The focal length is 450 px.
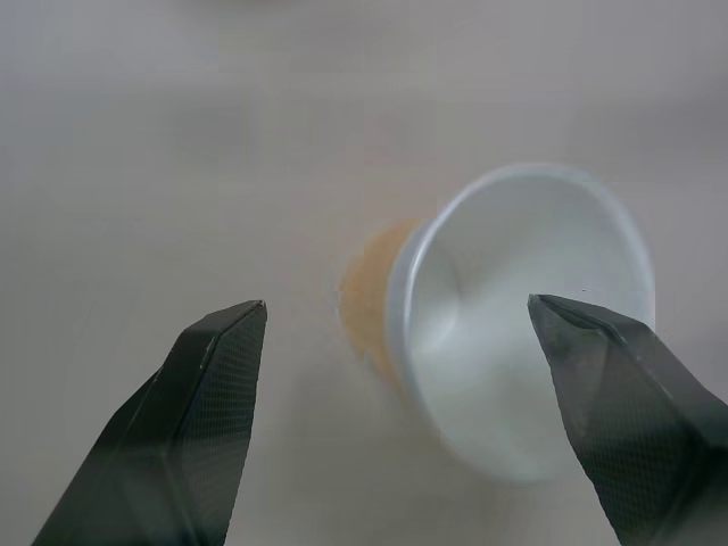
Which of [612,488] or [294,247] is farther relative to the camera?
[294,247]

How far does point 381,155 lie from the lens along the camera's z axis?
0.597 feet

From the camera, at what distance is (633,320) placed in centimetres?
7.8

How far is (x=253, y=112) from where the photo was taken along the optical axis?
164 millimetres

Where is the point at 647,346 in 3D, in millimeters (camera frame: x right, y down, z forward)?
(46, 12, 70)

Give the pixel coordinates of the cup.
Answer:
(524, 375)

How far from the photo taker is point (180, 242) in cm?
15.9

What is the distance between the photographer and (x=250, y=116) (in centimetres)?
16.4

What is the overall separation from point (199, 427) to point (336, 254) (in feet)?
0.385

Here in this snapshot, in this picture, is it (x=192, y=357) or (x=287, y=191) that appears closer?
(x=192, y=357)

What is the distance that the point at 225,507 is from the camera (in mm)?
72

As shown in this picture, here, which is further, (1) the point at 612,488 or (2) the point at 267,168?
(2) the point at 267,168

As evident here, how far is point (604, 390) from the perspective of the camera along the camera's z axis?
0.240ft

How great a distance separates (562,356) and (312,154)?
0.120m

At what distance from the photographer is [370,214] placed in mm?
181

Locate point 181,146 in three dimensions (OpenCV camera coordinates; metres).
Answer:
(-0.062, -0.045, 0.157)

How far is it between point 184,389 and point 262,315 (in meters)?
0.038
